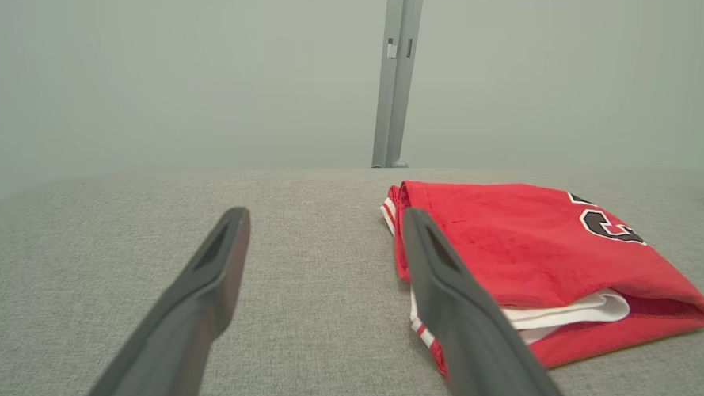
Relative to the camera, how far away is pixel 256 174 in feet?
1.576

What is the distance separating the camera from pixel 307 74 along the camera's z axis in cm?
76.1

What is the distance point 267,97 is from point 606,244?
0.630 m

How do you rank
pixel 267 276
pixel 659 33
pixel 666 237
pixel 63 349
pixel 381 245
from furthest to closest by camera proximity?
pixel 659 33
pixel 666 237
pixel 381 245
pixel 267 276
pixel 63 349

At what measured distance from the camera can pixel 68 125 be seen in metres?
0.709

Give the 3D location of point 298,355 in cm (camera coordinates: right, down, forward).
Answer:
(-3.4, 10.2, 24.7)

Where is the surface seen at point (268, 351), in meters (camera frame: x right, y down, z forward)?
(-0.054, 0.100, 0.247)

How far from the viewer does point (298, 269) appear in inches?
12.42

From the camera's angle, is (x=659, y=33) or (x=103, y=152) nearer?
(x=103, y=152)

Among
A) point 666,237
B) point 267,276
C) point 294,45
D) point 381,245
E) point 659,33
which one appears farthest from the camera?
point 659,33

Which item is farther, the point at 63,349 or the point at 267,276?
the point at 267,276

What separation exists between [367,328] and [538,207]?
0.188 m

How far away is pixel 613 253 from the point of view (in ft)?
0.975

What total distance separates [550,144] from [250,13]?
2.402ft

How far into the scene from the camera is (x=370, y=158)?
873mm

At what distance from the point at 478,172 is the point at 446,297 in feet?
1.609

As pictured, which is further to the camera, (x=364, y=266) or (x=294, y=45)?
(x=294, y=45)

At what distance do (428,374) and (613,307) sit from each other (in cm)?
14.3

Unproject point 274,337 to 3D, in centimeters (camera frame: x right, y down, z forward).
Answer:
(-5.2, 9.4, 25.6)

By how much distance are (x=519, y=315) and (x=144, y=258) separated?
294mm

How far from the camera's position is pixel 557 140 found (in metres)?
0.948

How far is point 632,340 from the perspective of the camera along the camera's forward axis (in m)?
0.276

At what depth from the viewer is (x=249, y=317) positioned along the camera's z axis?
26.9 cm
